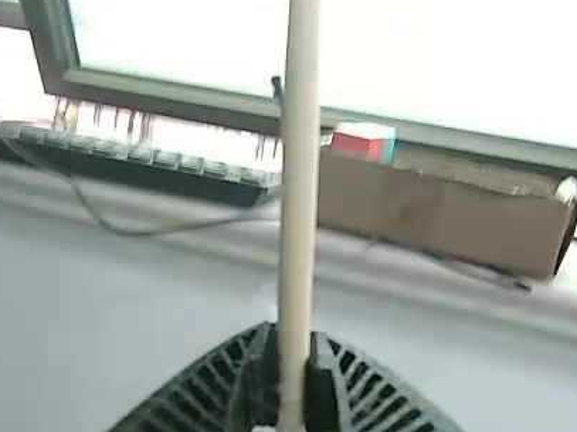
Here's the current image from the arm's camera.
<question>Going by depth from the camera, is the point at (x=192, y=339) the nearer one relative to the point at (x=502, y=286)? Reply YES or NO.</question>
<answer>NO</answer>
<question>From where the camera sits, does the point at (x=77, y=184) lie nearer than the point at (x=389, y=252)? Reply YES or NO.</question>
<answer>NO</answer>
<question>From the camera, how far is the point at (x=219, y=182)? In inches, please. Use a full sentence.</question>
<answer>In camera coordinates, the point at (x=219, y=182) has a depth of 18.1 inches.</answer>
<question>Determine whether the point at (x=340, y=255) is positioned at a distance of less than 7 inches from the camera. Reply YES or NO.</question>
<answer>NO</answer>
